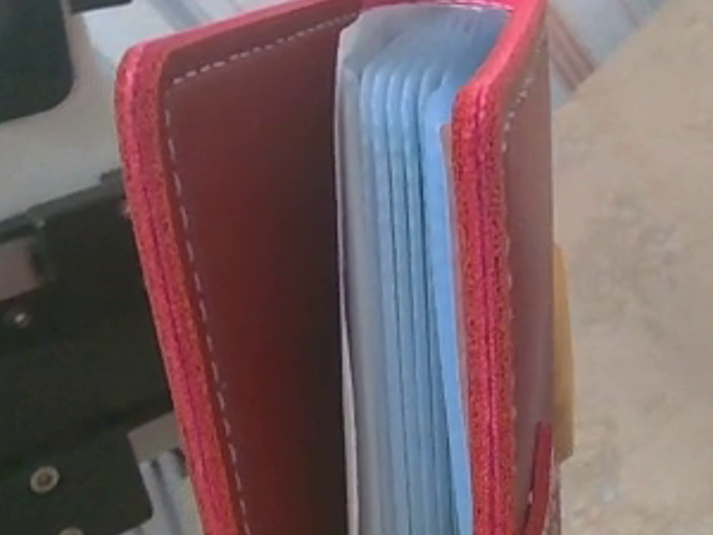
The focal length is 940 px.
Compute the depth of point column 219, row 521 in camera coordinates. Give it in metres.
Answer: 0.102 metres
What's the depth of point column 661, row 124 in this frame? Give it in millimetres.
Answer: 640 millimetres
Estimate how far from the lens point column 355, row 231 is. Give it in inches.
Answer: 3.8 inches
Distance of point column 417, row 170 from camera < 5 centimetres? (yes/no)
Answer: no
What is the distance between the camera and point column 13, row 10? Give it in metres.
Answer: 0.155 metres
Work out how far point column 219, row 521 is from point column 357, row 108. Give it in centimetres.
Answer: 4.6 centimetres
